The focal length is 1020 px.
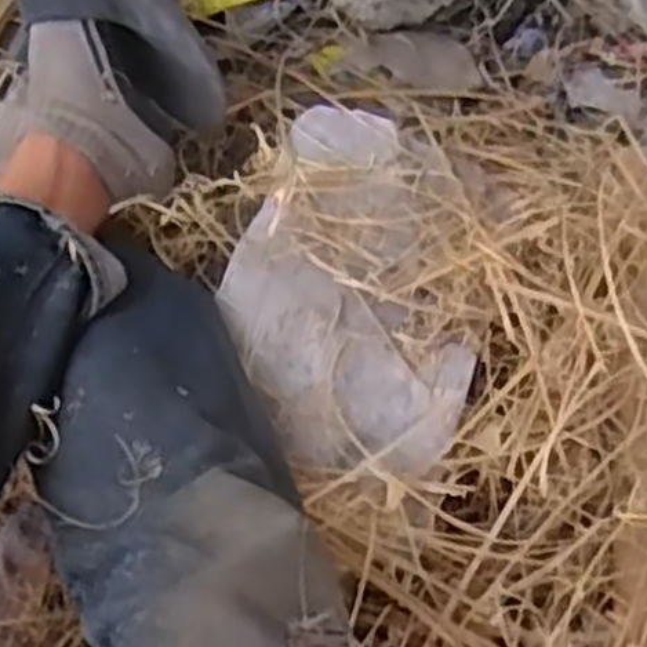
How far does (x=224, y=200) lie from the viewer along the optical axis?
774 mm

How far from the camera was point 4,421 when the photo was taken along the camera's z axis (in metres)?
0.595

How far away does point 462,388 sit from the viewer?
723 mm

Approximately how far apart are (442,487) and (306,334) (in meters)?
0.145

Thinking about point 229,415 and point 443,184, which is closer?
point 229,415

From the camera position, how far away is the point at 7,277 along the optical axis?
0.637m

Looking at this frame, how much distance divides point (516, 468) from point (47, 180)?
0.381 metres

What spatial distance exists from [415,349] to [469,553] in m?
0.147

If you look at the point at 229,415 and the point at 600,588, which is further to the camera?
the point at 600,588

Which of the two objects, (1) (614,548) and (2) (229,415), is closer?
(2) (229,415)

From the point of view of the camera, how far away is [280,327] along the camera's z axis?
737mm

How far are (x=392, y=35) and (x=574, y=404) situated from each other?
0.480 m

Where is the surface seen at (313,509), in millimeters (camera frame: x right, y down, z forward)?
(-6, 117, 641)

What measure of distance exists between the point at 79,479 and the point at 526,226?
37.1 centimetres

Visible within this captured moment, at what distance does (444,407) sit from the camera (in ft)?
2.339

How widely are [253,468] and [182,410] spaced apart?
63 mm

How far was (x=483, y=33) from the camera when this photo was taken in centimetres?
101.1

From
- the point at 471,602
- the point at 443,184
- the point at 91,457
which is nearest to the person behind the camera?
the point at 91,457

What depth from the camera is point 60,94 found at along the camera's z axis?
0.727 metres

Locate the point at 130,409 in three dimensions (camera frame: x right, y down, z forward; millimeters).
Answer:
(-115, 51, 606)

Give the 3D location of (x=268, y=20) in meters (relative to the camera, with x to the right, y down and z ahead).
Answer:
(-0.055, -0.300, 1.011)

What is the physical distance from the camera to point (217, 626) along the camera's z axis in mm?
455

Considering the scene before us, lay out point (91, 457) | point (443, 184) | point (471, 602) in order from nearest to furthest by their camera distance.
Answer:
point (91, 457), point (471, 602), point (443, 184)
